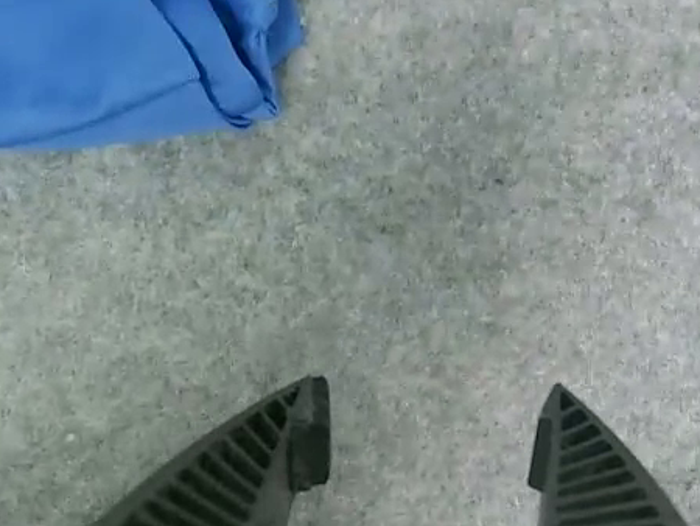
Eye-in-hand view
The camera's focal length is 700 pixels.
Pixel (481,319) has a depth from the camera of 0.29 metres.
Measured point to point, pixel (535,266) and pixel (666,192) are 0.07 metres apart.
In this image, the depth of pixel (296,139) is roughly 0.27 metres.
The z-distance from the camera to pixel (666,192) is 0.31 metres.
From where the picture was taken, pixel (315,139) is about 0.28 metres away.
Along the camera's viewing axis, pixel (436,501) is 0.28 metres out.
